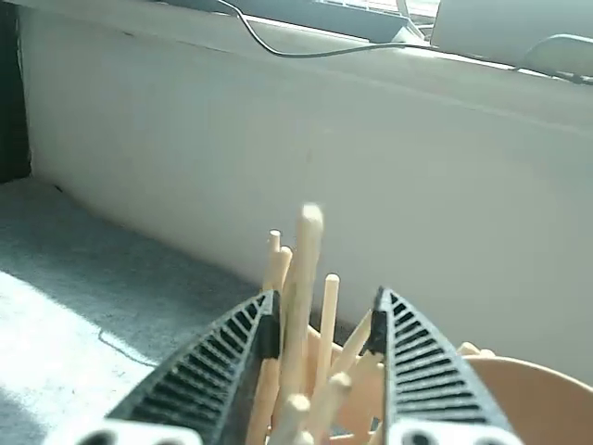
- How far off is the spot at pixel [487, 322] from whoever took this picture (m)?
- Approx. 0.377m
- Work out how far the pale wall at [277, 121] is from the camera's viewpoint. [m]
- Approx. 0.408m
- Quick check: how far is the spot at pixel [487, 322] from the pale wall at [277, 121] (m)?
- Approx. 0.270m
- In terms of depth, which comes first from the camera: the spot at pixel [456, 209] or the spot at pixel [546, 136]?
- The spot at pixel [546, 136]
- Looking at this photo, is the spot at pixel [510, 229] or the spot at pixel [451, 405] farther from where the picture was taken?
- The spot at pixel [510, 229]
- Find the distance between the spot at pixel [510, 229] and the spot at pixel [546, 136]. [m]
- Approx. 0.077m
